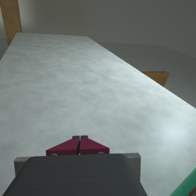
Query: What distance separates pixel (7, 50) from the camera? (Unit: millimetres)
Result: It's 811mm away.
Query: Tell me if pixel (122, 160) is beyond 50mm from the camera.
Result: yes
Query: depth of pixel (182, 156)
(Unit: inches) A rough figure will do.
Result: Close to 13in.
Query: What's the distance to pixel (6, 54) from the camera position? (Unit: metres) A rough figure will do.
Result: Approximately 0.74m.
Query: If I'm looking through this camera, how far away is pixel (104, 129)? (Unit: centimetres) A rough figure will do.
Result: 37cm, roughly.
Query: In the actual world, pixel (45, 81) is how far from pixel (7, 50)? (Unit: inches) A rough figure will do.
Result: roughly 19in
